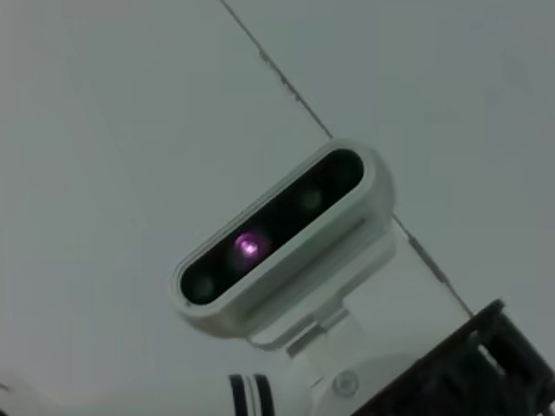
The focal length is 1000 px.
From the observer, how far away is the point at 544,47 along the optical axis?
728 mm

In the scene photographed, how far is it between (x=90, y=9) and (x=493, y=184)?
0.319m

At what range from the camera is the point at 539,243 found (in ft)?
2.484

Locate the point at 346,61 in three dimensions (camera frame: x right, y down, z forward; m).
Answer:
(0.049, -0.105, 0.719)

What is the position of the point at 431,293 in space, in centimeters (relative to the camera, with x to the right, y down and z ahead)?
(11.7, 6.5, 75.7)

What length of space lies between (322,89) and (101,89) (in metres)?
0.158

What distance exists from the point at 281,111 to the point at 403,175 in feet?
0.338

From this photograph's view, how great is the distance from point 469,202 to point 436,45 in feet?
0.392

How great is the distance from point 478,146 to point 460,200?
4.3 centimetres

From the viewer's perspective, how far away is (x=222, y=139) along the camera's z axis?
72.3 cm

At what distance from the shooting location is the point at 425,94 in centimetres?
72.8

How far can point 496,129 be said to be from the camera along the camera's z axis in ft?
2.419

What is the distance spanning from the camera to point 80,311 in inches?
29.13

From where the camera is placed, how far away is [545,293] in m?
0.765

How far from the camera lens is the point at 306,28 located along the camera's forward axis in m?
0.713

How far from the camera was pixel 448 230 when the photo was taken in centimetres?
74.9

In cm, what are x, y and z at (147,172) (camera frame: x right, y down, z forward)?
(-9.4, -2.6, 72.4)

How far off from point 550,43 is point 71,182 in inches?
14.22
